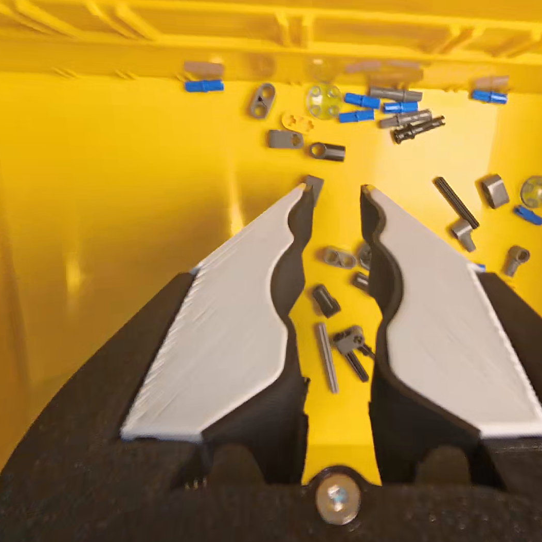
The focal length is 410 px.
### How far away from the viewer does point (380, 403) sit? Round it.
8 centimeters

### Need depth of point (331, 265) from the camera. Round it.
19 centimeters

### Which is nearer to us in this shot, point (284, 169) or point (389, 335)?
point (389, 335)

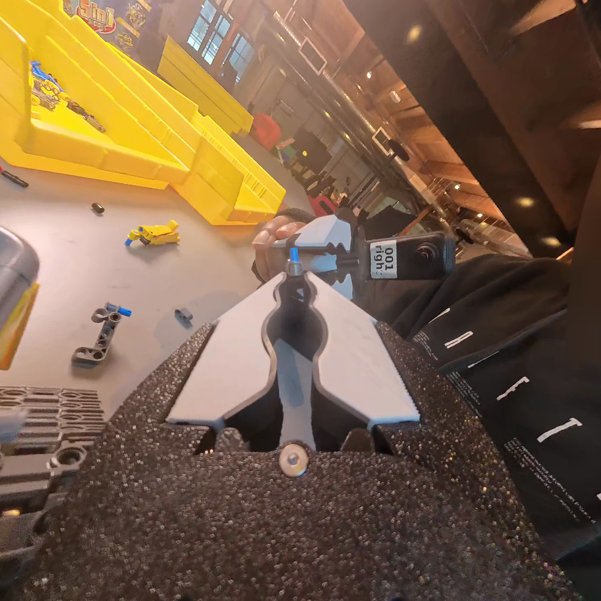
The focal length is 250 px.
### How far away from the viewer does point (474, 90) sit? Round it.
304 centimeters

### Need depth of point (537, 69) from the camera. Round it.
274 centimeters

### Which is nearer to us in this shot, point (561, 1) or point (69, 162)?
point (69, 162)

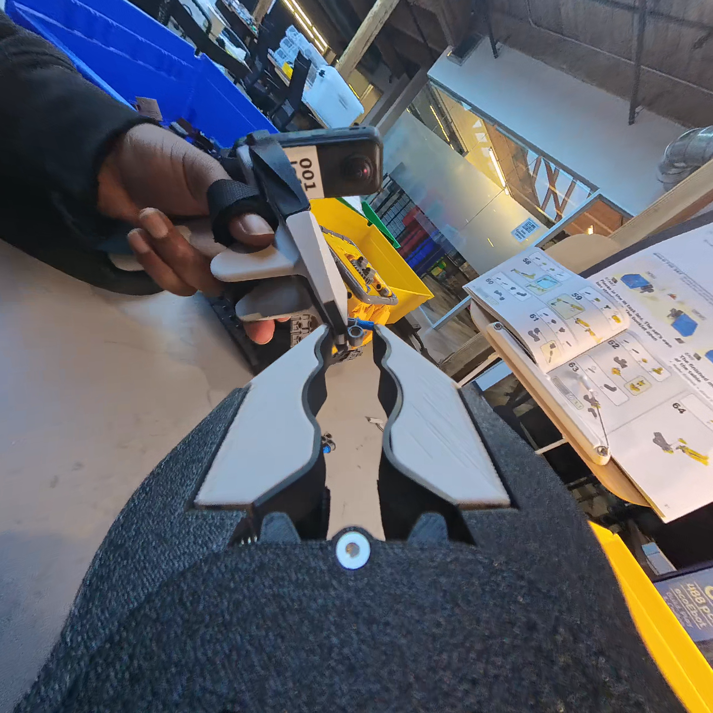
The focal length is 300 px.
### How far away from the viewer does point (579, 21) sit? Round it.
331 centimeters

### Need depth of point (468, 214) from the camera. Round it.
440 centimeters

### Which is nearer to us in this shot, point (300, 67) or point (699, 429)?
point (699, 429)

